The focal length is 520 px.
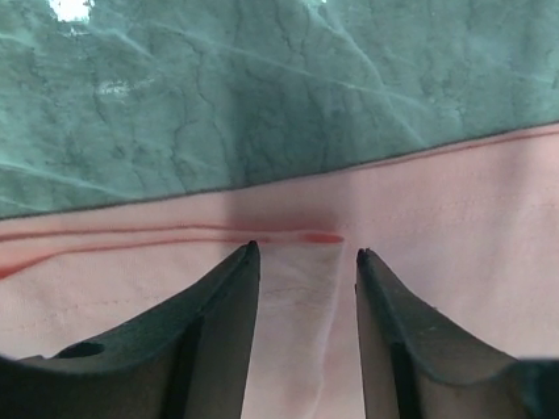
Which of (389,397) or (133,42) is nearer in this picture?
(389,397)

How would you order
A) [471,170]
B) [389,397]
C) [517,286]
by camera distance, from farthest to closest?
[517,286] → [471,170] → [389,397]

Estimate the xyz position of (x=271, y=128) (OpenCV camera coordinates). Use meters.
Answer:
(-0.002, -0.023, 0.149)

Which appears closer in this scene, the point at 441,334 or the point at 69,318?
the point at 441,334

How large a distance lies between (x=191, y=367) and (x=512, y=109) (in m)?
0.123

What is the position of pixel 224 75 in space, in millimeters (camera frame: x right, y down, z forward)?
(-15, -36, 141)

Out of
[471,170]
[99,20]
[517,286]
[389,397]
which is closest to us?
[389,397]

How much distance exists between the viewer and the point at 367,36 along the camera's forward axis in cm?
13.8

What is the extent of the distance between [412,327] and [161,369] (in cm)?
4.2

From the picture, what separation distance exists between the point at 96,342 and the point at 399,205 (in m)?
0.107

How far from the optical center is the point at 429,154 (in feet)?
0.509

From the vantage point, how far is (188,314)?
9.4cm

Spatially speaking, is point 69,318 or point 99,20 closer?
point 99,20

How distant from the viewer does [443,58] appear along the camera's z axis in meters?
0.142

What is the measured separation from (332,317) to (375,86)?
3.25 inches

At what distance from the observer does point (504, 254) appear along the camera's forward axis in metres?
0.175

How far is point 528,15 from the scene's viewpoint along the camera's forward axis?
0.138m

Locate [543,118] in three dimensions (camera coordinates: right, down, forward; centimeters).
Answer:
(8.2, -2.8, 15.3)

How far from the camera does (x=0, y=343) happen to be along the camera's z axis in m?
0.172

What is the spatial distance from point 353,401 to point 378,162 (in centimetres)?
10.1

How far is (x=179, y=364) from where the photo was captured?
0.248 feet

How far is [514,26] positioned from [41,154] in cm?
13.8

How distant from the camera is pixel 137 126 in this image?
0.480 feet
